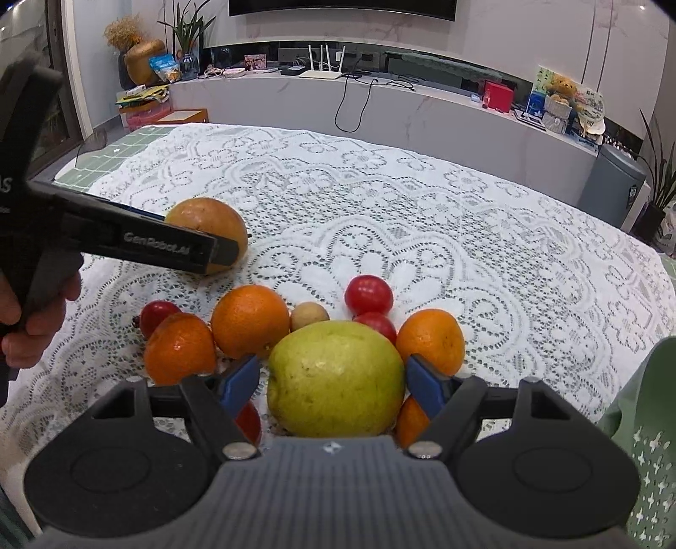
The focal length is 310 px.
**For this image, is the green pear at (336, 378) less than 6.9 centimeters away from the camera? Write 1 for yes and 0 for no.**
0

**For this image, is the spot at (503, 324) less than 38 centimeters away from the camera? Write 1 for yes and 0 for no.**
1

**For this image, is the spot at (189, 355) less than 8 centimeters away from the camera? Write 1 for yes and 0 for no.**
0

